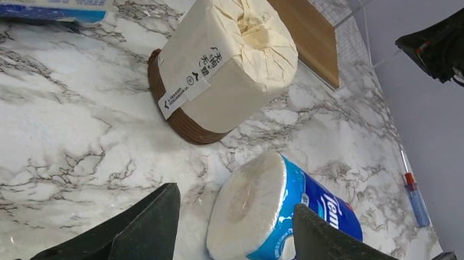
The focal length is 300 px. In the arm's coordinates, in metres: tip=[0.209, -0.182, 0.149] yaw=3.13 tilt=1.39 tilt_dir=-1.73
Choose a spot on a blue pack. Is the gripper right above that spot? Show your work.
Blue pack: at (84, 4)
Going straight down, the gripper lands at: (133, 255)
Error right in the picture ≈ -0.091 m
Error up in the picture ≈ 0.174 m
Picture right, in the arm's axes = (cos(yaw), sin(yaw)) = (cos(3.13), sin(3.13)) = (-1.000, 0.012)
Picture up, in the arm's axes = (-sin(yaw), cos(yaw)) = (-0.012, -1.000)
Move = error right × picture right + error up × picture up = -0.091 × (-1.000, 0.012) + 0.174 × (-0.012, -1.000) = (0.089, -0.175) m
Target = tip + move = (0.209, -0.182) + (0.089, -0.175) = (0.298, -0.357) m
Distance to move = √(0.089² + (-0.175)²) = 0.196 m
Lined up (within 0.02 m)? 0.196 ≥ 0.02, so no
